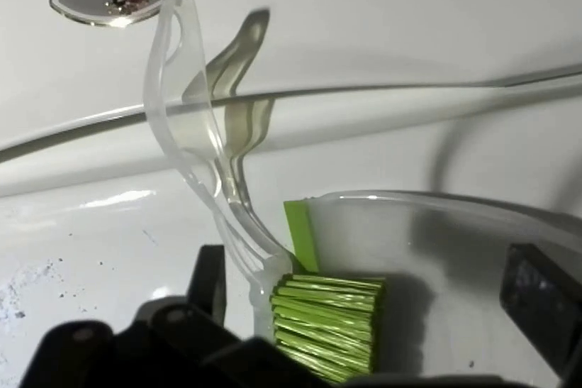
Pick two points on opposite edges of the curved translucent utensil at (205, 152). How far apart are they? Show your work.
Actual size ≈ 17.1 cm
Opposite edges: (157, 27), (271, 325)
Size in pixels = sqrt((271 - 157)^2 + (325 - 27)^2) = 319 px
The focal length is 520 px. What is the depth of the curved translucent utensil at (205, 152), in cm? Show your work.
Distance = focal length * actual size / size in pixels = 520 * 17.1 / 319 = 27.9 cm
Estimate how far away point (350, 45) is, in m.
0.257
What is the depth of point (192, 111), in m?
0.288
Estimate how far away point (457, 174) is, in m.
0.244
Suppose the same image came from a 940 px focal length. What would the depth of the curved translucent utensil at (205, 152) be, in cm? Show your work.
Distance = focal length * actual size / size in pixels = 940 * 17.1 / 319 = 50.4 cm
